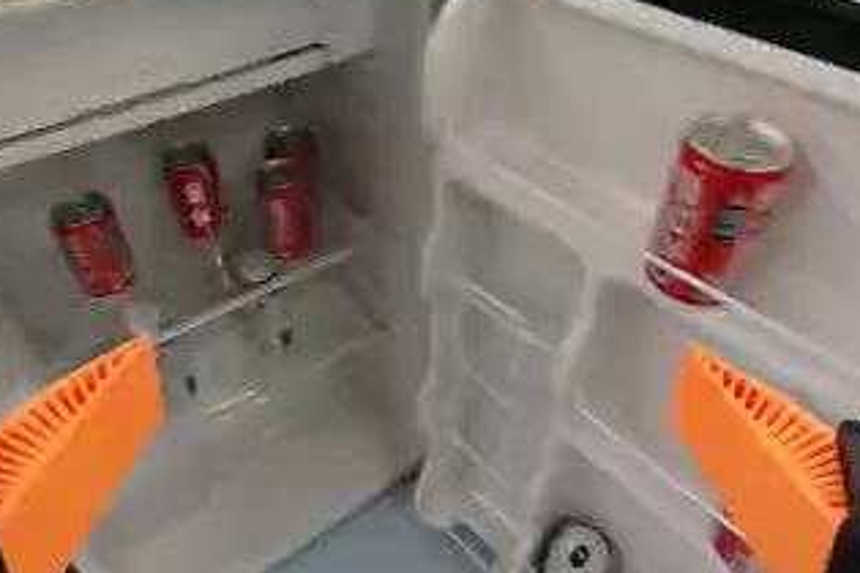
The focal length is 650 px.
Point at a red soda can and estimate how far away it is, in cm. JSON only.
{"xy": [88, 236], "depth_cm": 63.9}
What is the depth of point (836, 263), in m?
0.36
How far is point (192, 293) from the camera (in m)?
0.80
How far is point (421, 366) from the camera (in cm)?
81.4
